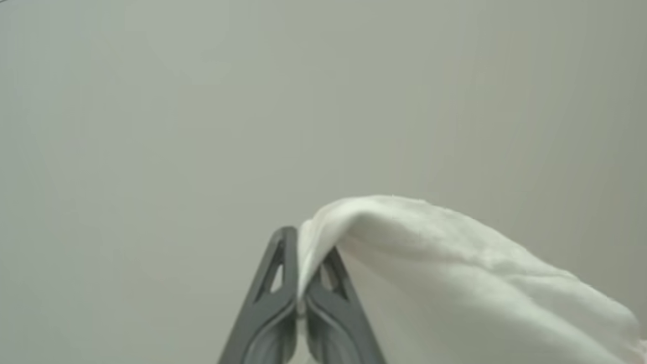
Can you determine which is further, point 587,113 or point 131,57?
point 587,113

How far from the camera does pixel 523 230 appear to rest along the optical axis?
0.487 meters

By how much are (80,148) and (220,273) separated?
208mm

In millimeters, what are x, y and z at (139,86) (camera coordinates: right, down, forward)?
(-203, -106, 441)

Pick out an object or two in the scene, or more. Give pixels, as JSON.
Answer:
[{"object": "white sleeve", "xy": [485, 343]}]

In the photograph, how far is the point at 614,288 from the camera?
49.8 centimetres

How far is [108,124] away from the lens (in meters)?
0.431

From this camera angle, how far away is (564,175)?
20.04 inches

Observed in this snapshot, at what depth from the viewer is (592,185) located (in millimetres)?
514

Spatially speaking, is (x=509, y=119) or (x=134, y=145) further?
(x=509, y=119)

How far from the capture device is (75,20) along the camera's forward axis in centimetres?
44.4

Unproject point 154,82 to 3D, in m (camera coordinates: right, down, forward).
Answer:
(-0.187, -0.111, 0.445)

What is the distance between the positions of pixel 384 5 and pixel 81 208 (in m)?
0.423

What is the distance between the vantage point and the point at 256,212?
44.1 cm

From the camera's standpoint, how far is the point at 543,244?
19.28 inches

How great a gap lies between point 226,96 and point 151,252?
0.638 feet

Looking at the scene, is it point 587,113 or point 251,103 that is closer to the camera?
point 251,103

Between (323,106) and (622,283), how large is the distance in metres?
0.411
